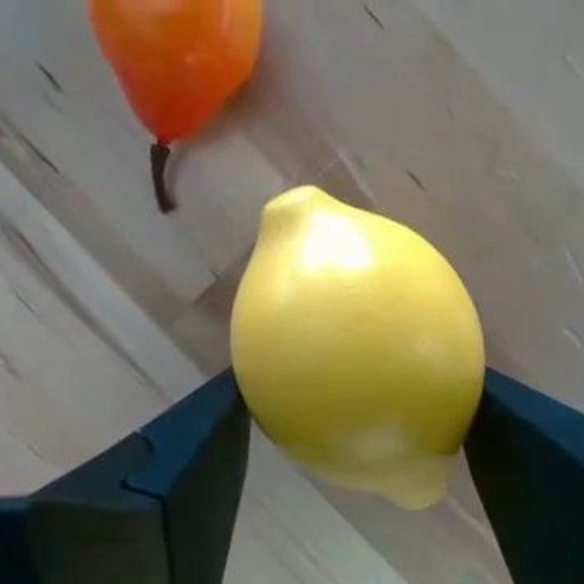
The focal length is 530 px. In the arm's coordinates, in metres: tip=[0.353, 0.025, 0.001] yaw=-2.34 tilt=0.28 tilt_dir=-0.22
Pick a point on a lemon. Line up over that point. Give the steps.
Lemon: pixel (359, 343)
Going straight down, the gripper lands at: (363, 381)
Offset right in the image: about 0.000 m
Offset up in the image: about 0.014 m
Image right, in the arm's axes = (cos(yaw), sin(yaw)) = (cos(-2.34), sin(-2.34)) = (-0.696, -0.718)
Image up, in the arm's axes = (-sin(yaw), cos(yaw)) = (0.718, -0.696)
Move = offset right * image right + offset up * image up = 0.000 * (-0.696, -0.718) + 0.014 * (0.718, -0.696) = (0.010, -0.010) m
Goal = tip + move = (0.353, 0.025) + (0.010, -0.010) = (0.363, 0.015) m
Length of the move = sqrt(0.010^2 + (-0.010)^2) = 0.014 m
Lined up before moving (within 0.02 m)? 0.014 < 0.02, so yes
